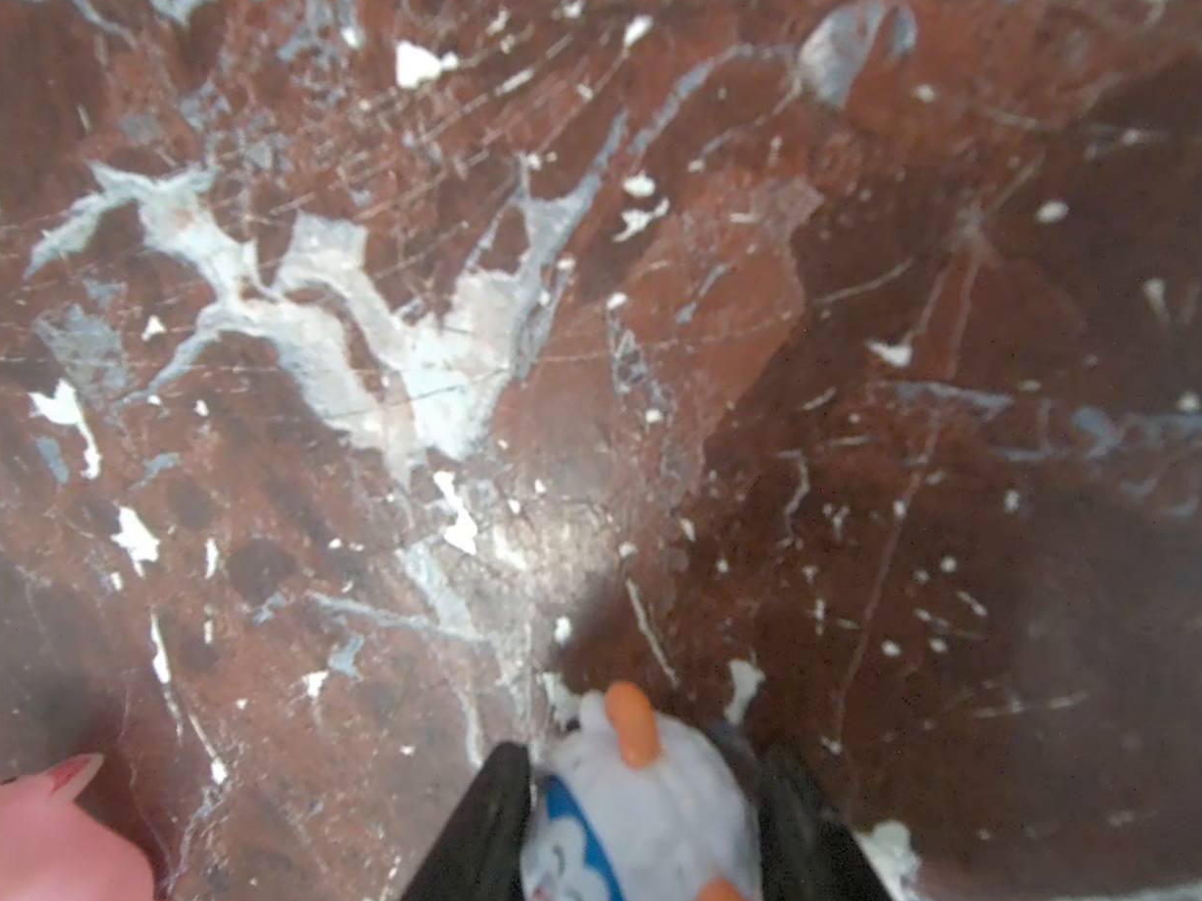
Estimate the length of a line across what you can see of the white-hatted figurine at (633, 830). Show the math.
Actual size ~ 2.7 cm
Edges: (527, 830), (756, 830)
Size in pixels = 756 - 527 = 229 px
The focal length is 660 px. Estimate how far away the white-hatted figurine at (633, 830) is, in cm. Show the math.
Depth = focal length * actual size / size in pixels = 660 * 2.7 / 229 = 7.8 cm
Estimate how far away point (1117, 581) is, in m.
0.08
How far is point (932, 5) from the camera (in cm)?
6.9
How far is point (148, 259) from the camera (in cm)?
10.2
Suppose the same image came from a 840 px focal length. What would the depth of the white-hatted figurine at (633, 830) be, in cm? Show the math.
Depth = focal length * actual size / size in pixels = 840 * 2.7 / 229 = 9.9 cm
